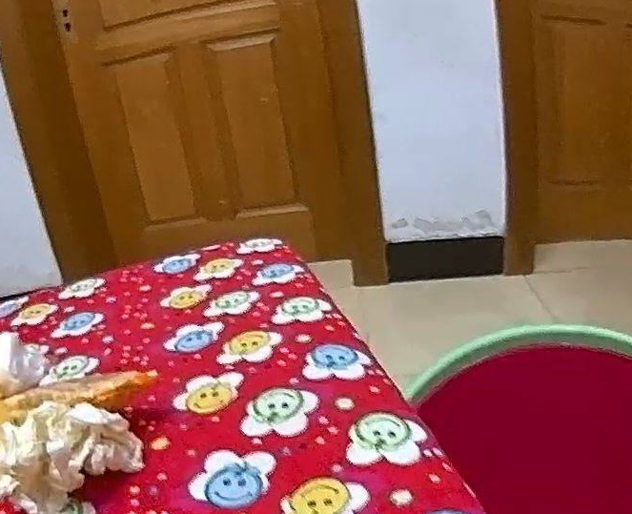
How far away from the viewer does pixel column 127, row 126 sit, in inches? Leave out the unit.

69.3

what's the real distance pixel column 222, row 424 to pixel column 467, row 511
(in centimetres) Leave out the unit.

13.1

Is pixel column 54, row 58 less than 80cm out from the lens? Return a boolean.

False

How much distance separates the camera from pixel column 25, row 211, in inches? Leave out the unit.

64.5

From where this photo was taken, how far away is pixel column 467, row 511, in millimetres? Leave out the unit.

215

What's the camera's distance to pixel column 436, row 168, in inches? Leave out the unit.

62.8

